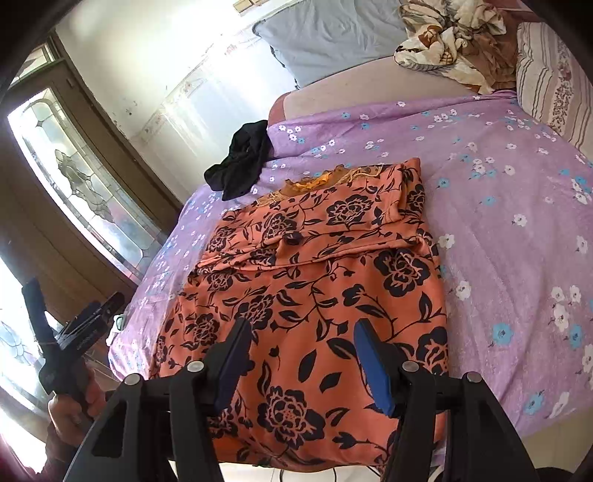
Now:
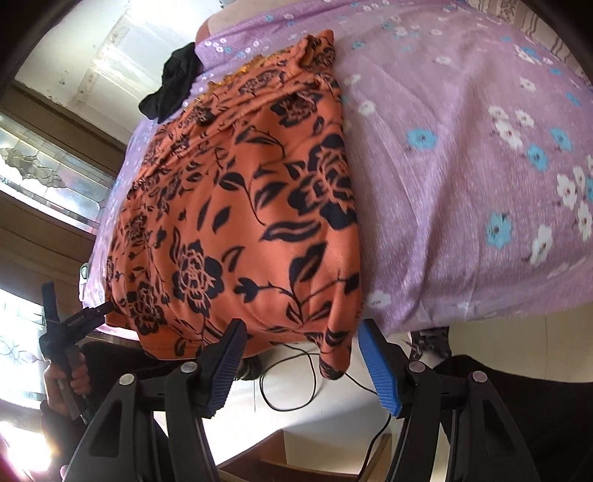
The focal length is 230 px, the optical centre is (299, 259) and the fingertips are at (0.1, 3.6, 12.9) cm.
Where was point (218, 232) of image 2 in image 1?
[325, 392]
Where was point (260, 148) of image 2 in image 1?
[373, 321]
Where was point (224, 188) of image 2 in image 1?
[334, 352]
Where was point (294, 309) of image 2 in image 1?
[383, 457]
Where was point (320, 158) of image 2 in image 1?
[429, 351]
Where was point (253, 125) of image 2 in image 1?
[361, 285]
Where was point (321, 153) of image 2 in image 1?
[430, 346]
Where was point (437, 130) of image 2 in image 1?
[514, 326]
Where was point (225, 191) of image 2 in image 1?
[334, 355]
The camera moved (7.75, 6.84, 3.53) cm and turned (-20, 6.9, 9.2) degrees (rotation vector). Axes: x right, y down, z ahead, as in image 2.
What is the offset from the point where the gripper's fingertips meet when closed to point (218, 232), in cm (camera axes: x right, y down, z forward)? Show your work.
Match in image 1: (325, 392)
Lens distortion: too large to triangulate
Depth by eye ≈ 17.4 cm
Right of the camera ≈ -6.5 cm
Down from the camera ≈ -2.1 cm
From the fingertips = (right, down, depth) - fingertips = (-6.5, -2.1, 17.4) - (0.1, 3.6, 12.9) = (-6.6, -5.7, 4.5) cm
Between the fingers? no
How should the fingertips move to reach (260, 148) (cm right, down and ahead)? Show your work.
Match in image 1: (373, 321)
Lens distortion: too large to triangulate
Depth by eye ≈ 17.2 cm
Right of the camera ≈ -3.2 cm
Down from the camera ≈ -9.1 cm
From the fingertips = (right, down, depth) - fingertips = (-3.2, -9.1, 17.2) - (0.1, 3.6, 12.9) = (-3.3, -12.7, 4.3) cm
Between the fingers? no
